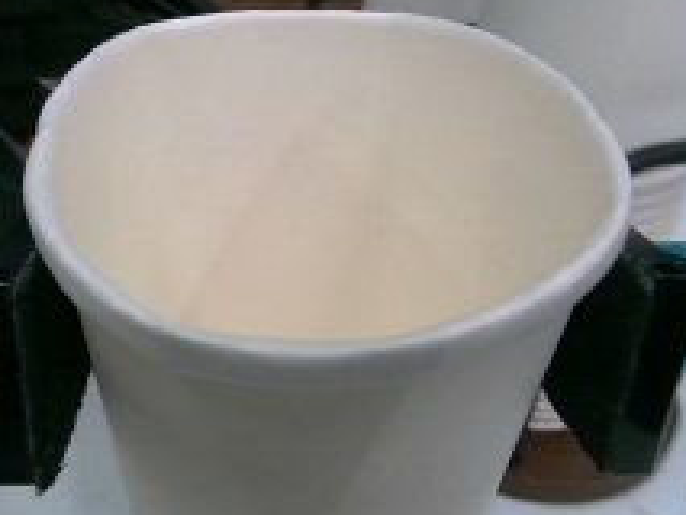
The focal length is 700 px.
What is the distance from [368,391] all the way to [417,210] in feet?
0.156

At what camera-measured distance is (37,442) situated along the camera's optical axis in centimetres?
7.9

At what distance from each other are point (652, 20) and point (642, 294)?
133mm

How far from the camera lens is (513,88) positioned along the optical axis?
89 millimetres

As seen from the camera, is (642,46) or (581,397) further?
(642,46)

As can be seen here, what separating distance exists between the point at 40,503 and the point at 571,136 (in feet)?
0.730

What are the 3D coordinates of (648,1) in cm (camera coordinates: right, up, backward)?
(7.5, 6.4, -18.4)

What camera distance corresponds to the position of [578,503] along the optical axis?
251 millimetres

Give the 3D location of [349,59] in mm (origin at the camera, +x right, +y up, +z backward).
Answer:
(1, 27, -96)

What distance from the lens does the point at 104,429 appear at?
0.853ft

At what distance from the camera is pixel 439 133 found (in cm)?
9.7

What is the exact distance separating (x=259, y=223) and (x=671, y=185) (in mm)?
152

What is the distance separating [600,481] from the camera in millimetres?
247

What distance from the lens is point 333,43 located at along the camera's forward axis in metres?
0.095

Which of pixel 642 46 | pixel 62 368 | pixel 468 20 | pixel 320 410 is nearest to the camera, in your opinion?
pixel 320 410

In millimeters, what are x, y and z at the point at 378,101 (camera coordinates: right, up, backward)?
(5, 22, -98)

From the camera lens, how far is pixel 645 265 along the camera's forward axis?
0.080 metres

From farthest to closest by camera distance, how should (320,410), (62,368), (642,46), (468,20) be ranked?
(468,20) > (642,46) > (62,368) > (320,410)

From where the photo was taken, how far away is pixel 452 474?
7.5cm

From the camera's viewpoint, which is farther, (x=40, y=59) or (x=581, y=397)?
(x=40, y=59)

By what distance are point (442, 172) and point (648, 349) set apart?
0.112 ft

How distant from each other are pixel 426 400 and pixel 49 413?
4.7cm
